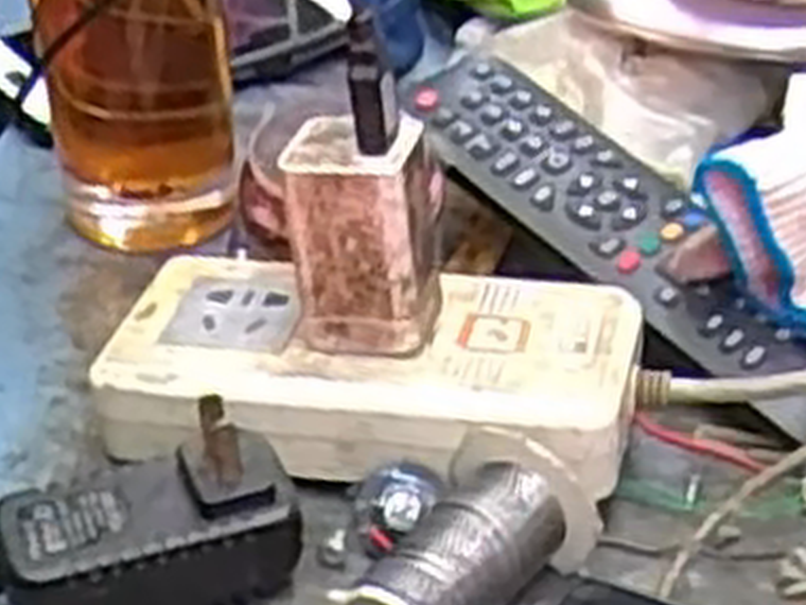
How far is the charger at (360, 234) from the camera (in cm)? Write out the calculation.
Endpoints: (347, 116), (354, 354)
Real span: about 6.5 cm
Span in pixels = sqrt((354 - 347)^2 + (354 - 116)^2) = 238 px
Focal length: about 1600 px
Depth = focal length * real span / span in pixels = 1600 * 6.5 / 238 = 43.7 cm
